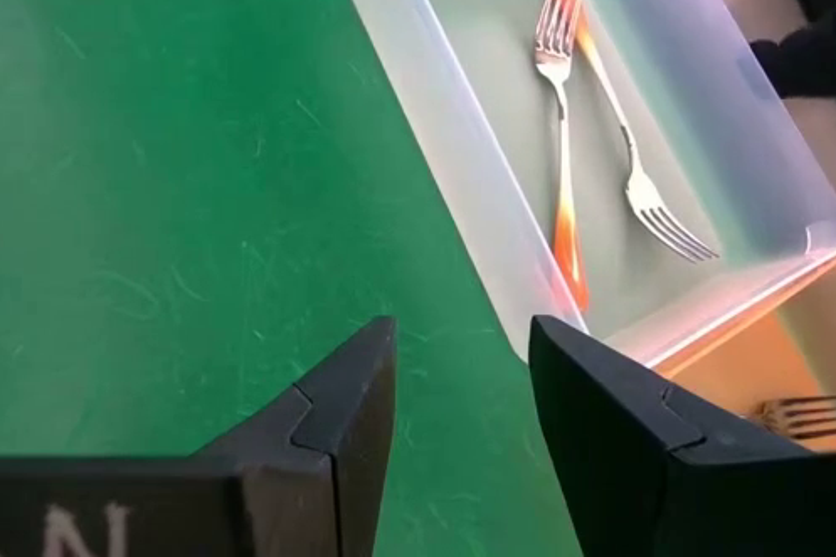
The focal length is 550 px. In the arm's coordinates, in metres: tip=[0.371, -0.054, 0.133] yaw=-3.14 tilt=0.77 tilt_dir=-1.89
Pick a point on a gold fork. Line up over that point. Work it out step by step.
Gold fork: at (559, 15)
Spot straight below the gripper: (354, 407)
Error right in the image: about 0.117 m
Error up in the image: about 0.241 m
Image right, in the arm's axes = (cos(yaw), sin(yaw)) = (cos(-3.14), sin(-3.14)) = (-1.000, -0.002)
Image up, in the arm's axes = (-sin(yaw), cos(yaw)) = (0.002, -1.000)
Move = error right * image right + error up * image up = 0.117 * (-1.000, -0.002) + 0.241 * (0.002, -1.000) = (-0.117, -0.241) m
New position = tip + move = (0.371, -0.054) + (-0.117, -0.241) = (0.254, -0.295) m
Distance to move = sqrt((-0.117)^2 + (-0.241)^2) = 0.268 m
Lined up to begin with (within 0.02 m)? 0.268 >= 0.02, so no
